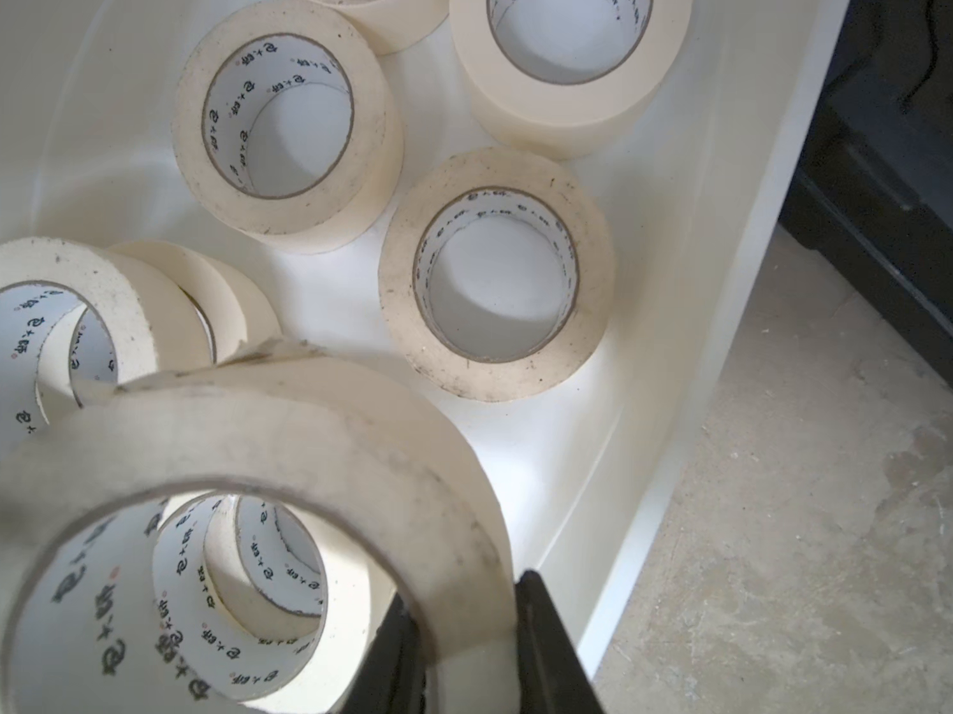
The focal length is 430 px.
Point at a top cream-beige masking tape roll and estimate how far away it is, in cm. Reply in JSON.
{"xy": [566, 42], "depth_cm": 24.5}
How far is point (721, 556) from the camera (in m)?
0.236
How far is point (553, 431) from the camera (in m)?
0.239
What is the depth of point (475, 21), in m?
0.212
